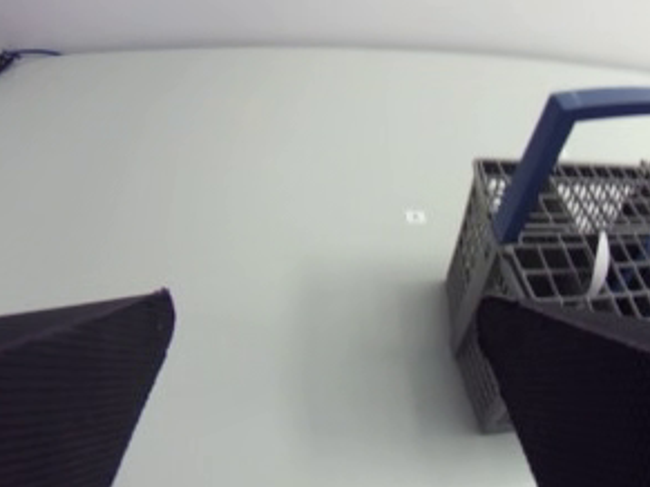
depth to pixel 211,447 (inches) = 12
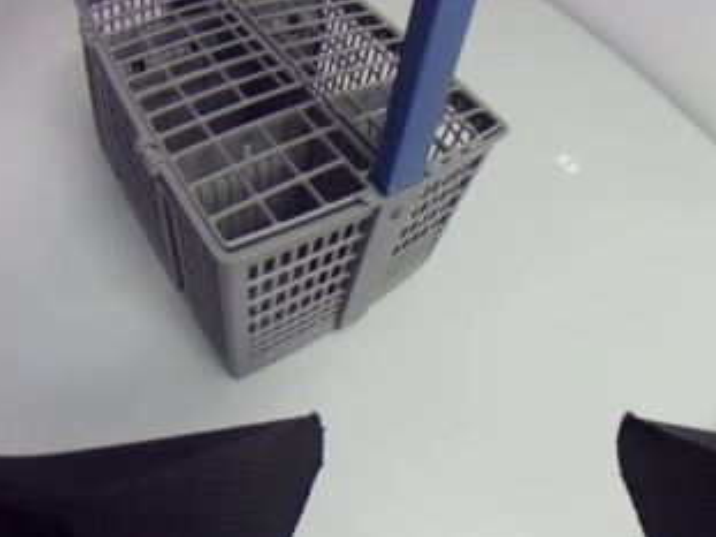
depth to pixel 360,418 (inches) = 11
